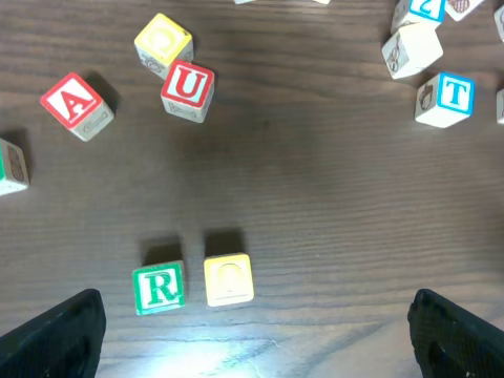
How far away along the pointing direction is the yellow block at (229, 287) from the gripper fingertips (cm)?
9.9
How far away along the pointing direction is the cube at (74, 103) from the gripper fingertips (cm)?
15.5
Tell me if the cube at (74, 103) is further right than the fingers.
nope
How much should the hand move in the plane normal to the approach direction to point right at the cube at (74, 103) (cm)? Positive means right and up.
[-11.9, 2.5]
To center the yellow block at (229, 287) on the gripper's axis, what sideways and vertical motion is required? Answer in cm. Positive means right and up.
[-1.5, -8.1]
